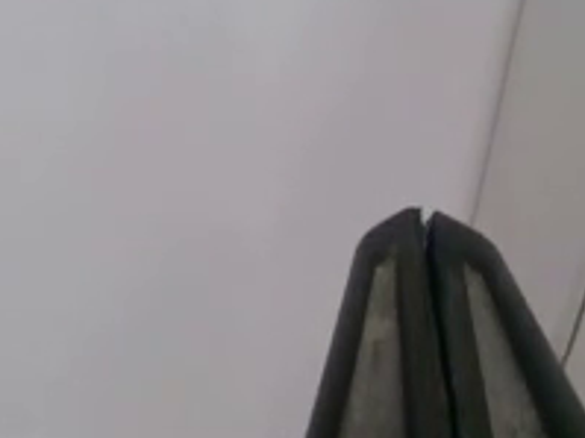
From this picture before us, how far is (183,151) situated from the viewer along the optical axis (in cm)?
85.1

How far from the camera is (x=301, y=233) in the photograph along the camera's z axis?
89.3 centimetres

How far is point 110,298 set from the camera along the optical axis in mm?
940

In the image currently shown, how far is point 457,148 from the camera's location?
840 mm

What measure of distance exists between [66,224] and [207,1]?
25.5 centimetres

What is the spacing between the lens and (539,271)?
0.63m

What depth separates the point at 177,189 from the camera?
872 mm

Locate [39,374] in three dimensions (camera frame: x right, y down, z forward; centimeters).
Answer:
(-26.1, 16.2, 99.7)

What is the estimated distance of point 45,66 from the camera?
32.00 inches

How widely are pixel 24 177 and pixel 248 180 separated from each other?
19.8 centimetres

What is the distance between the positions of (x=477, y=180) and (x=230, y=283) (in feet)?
0.84

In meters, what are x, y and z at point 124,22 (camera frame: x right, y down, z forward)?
(-0.134, -0.158, 0.791)

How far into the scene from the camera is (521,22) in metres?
0.76

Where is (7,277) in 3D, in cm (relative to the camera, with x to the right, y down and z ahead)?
(-27.2, 5.7, 92.9)

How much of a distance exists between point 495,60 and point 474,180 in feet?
0.38

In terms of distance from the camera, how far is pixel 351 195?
86.9 cm

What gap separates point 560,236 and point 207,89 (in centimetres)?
35.1
